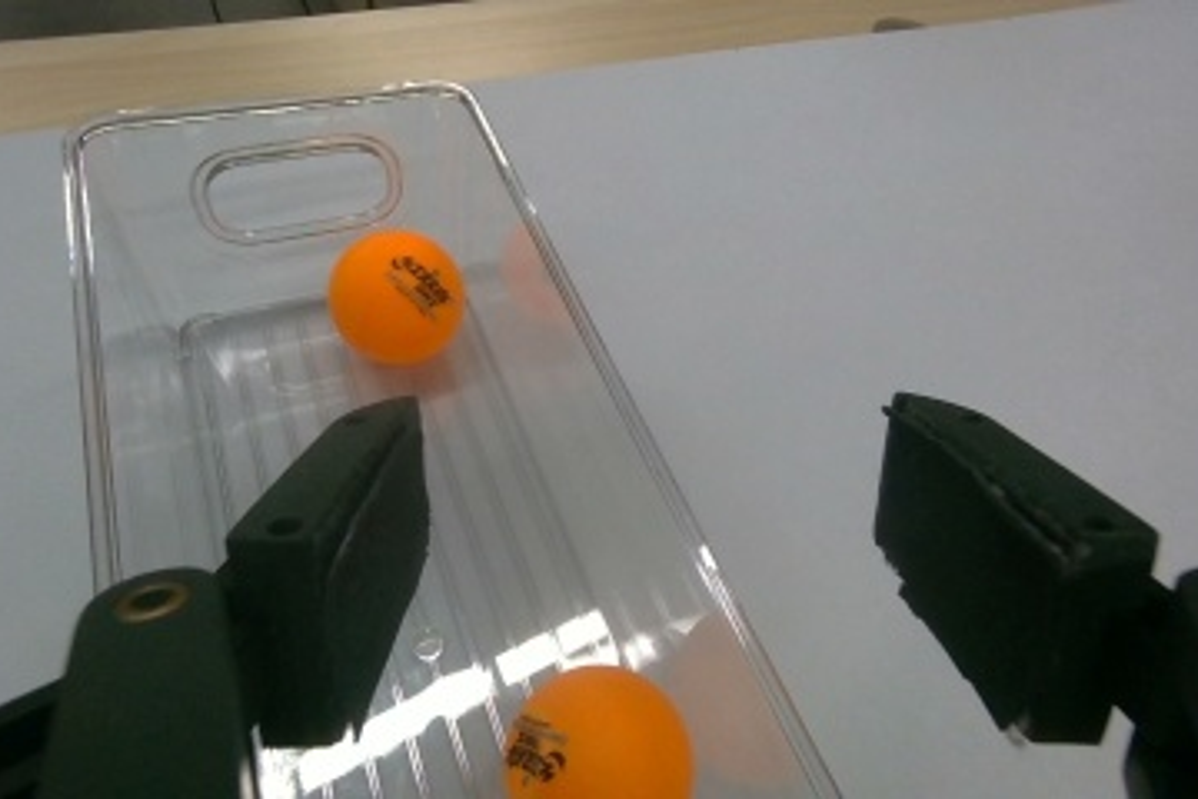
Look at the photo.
[request] check: width of the orange ball seen at <394, 284> < 1.7 centimetres? Reply YES or NO.
[reply] NO.
[request] What distance separates the tray seen at <247, 384> from the orange ball seen at <394, 284>? In centimeters, please. Number only.
[reply] 5.8
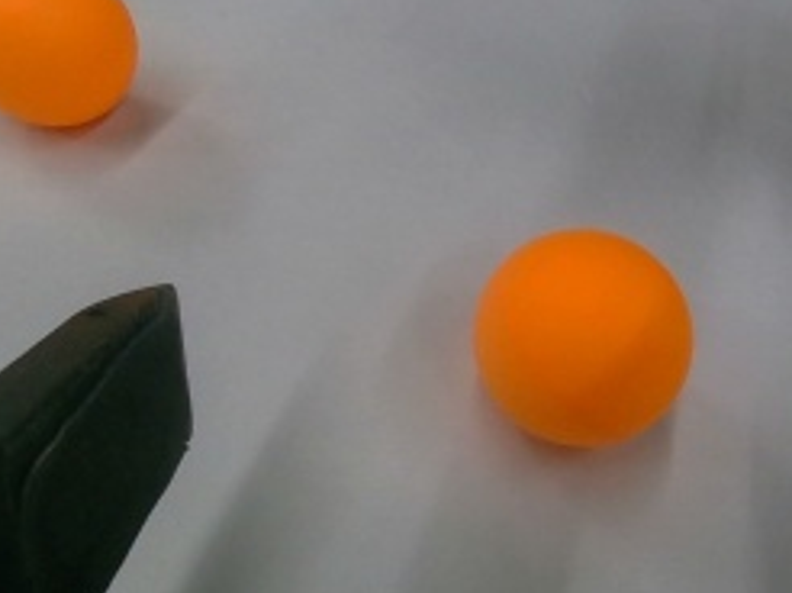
[request] check: width of the orange ping-pong ball seen at <584, 343> < 2 centimetres? Reply YES or NO.
[reply] NO.
